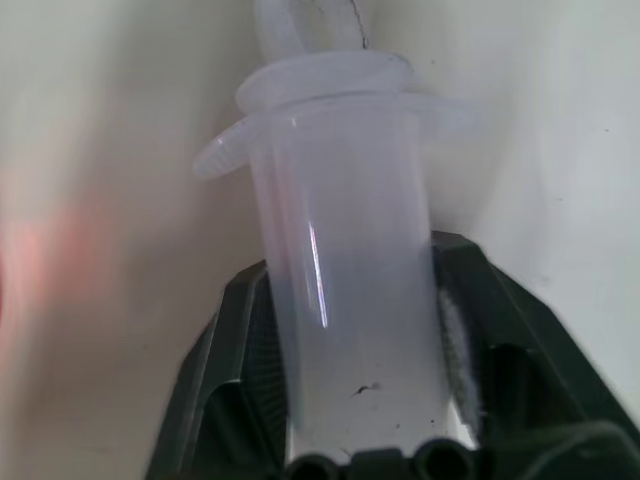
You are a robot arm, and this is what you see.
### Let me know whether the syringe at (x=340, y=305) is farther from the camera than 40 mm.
yes

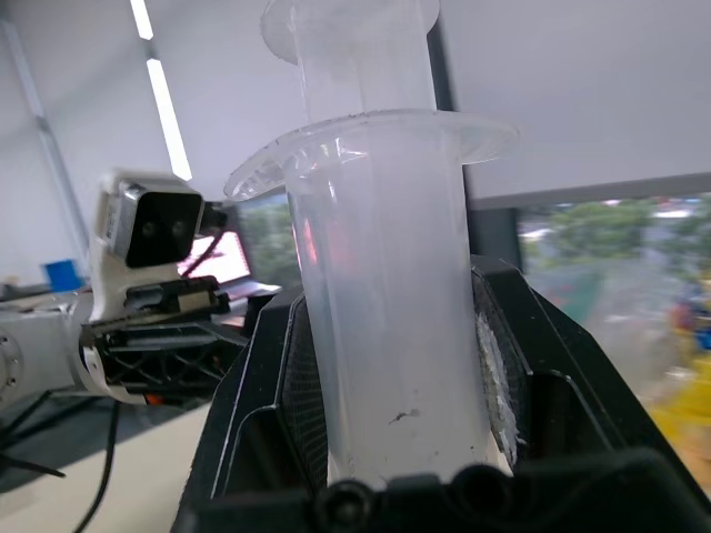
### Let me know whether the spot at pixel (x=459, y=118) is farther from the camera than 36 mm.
yes

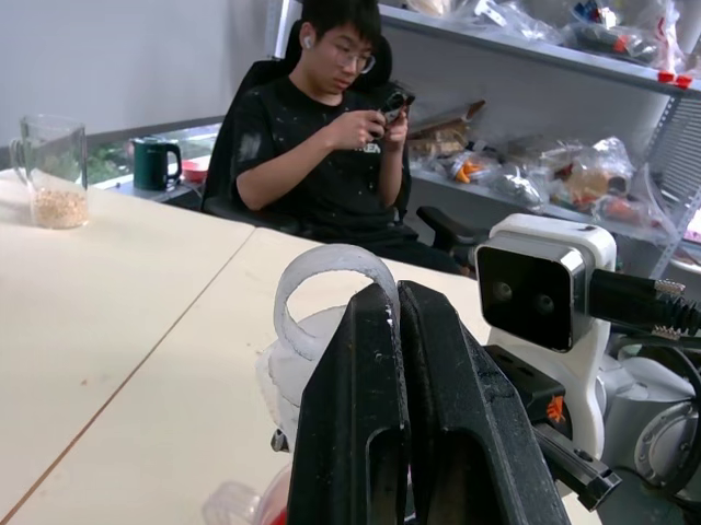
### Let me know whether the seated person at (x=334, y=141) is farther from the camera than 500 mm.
yes

